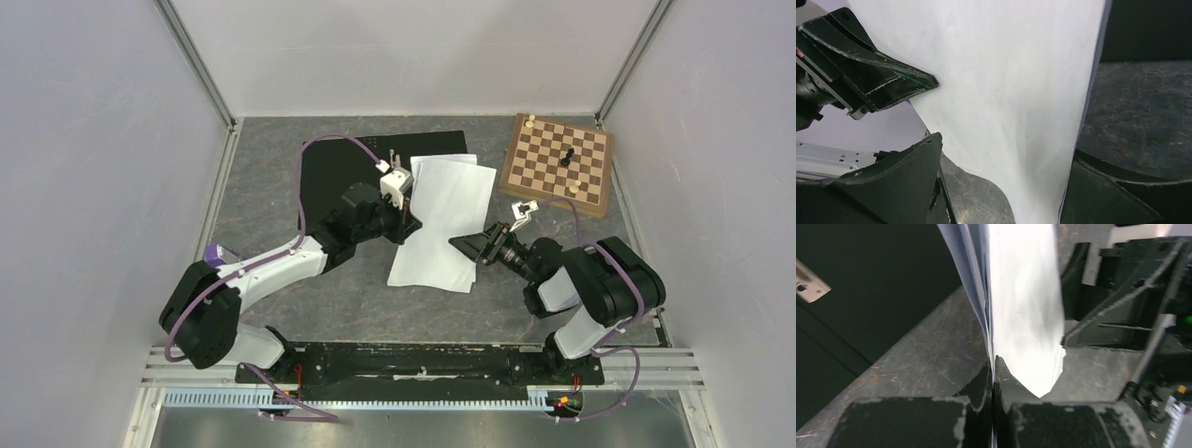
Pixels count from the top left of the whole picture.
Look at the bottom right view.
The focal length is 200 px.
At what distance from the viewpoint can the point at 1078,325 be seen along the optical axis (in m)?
0.181

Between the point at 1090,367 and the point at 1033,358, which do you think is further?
the point at 1090,367

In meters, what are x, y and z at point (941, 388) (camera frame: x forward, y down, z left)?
(0.271, 0.069, 0.075)

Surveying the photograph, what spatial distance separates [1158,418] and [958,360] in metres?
0.379

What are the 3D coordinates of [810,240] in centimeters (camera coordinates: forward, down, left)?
(26.1, -12.6, 24.2)

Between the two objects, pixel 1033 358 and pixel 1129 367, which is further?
pixel 1129 367

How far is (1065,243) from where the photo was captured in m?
0.414

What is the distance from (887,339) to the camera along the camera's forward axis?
263 mm

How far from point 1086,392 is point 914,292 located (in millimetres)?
319

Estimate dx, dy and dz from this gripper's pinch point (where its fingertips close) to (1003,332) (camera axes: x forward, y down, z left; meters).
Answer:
(0.051, -0.023, -0.009)

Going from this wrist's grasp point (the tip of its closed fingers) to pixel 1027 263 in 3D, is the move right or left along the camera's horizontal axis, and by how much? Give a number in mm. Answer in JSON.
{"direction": "right", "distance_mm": 34}

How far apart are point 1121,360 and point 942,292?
1.149 ft

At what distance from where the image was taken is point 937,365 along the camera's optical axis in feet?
0.906

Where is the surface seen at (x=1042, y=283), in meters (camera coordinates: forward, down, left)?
(0.222, -0.058, -0.049)

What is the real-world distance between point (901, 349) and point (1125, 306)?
26.1 centimetres

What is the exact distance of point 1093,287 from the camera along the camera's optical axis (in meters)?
0.250

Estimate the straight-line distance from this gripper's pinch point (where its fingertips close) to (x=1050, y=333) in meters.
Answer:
0.112

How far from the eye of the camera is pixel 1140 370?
1.299 feet

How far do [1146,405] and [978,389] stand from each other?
0.411m

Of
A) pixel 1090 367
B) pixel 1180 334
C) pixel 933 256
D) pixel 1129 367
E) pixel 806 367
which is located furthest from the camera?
pixel 1129 367

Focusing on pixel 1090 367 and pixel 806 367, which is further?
pixel 1090 367

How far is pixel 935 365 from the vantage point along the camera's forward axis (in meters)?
0.275

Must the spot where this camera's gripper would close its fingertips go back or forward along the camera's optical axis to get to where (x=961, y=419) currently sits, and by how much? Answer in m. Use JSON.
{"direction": "back", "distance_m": 0.116}

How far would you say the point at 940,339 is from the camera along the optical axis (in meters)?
0.286

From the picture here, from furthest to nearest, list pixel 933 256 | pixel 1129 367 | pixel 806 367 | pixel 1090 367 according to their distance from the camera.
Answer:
pixel 1129 367 → pixel 1090 367 → pixel 933 256 → pixel 806 367

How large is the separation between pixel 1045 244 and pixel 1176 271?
4.60 inches

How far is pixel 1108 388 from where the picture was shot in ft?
1.184
